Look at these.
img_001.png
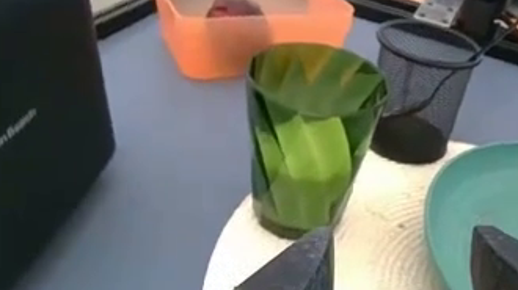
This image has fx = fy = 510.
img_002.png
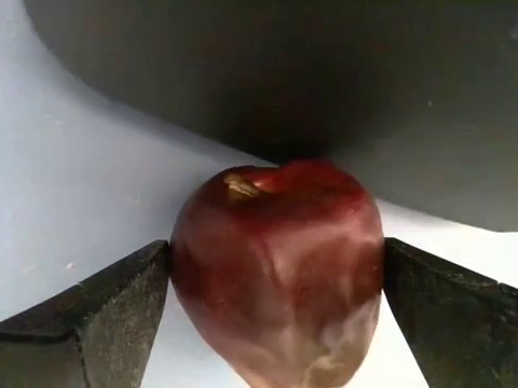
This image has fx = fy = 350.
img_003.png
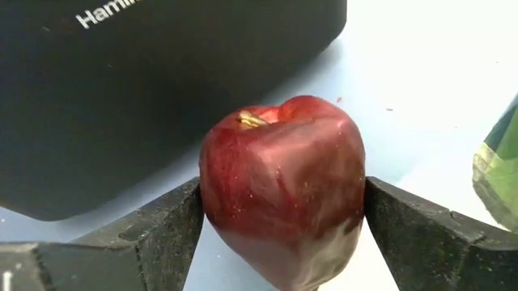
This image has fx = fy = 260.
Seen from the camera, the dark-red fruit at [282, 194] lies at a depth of 3 inches.
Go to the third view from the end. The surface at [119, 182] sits 15 inches from the camera.
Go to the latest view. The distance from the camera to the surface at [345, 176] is 3 inches.
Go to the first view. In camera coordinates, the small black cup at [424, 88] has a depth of 16 inches.
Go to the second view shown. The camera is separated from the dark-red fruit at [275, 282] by 3 inches.
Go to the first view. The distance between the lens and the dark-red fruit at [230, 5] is 21 inches.
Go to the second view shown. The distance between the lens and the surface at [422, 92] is 3 inches.
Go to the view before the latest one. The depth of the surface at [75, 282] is 5 inches.
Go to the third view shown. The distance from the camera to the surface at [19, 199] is 5 inches.
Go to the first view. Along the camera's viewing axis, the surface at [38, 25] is 11 inches out.
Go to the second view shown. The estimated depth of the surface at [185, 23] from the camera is 3 inches.
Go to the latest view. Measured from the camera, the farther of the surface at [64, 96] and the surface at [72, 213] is the surface at [72, 213].
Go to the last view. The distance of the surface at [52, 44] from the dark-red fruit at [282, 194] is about 4 inches.
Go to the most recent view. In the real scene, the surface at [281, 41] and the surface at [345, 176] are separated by 4 inches, point to point.
